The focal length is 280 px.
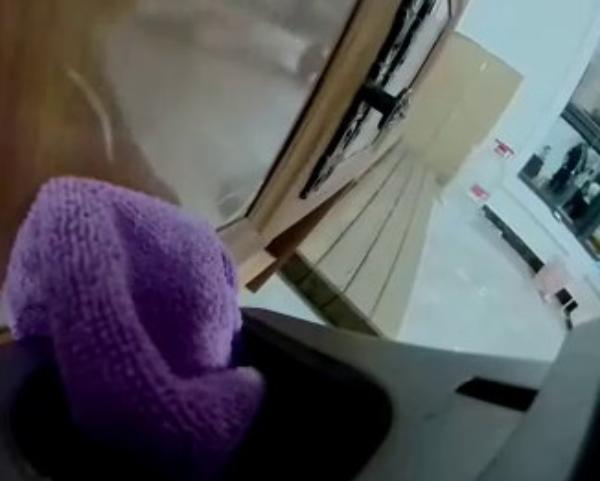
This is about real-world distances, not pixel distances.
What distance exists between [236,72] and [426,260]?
1.168m

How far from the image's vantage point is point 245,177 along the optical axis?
0.105 meters

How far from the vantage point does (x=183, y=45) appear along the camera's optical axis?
0.047m

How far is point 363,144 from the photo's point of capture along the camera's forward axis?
0.307 metres

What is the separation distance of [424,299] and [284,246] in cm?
61.1

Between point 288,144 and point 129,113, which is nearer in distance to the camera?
point 129,113

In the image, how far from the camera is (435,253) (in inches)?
47.81

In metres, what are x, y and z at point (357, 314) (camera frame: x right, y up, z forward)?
(0.134, -0.167, 0.677)

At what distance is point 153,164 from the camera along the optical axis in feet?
0.243

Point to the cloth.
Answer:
[129, 332]

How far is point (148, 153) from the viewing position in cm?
6.8

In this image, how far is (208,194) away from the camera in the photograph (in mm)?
94

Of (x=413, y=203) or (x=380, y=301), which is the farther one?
(x=413, y=203)

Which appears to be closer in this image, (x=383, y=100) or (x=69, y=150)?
(x=69, y=150)

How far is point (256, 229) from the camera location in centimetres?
15.7

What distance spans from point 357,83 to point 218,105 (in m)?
0.068

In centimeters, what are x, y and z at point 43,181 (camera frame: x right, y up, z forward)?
(-5.9, 1.1, 4.5)
